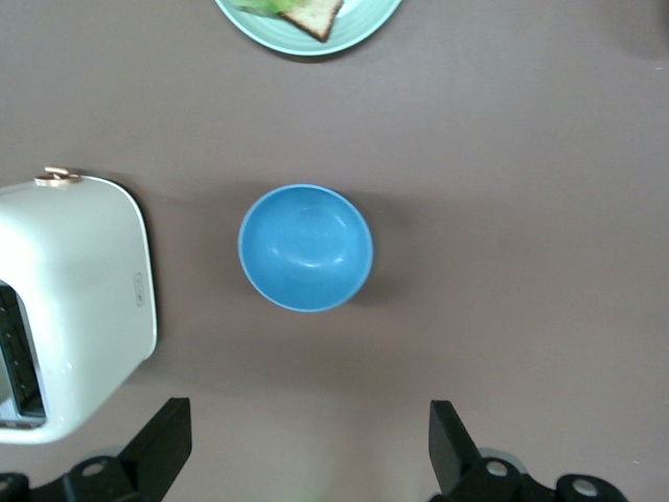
The horizontal and vertical correction to target the toaster at (68, 307) is 21.2 centimetres to the left and 0.4 centimetres up.
Measured along the approach axis, the fingertips are short of the toaster at (68, 307) by 16.8 centimetres.
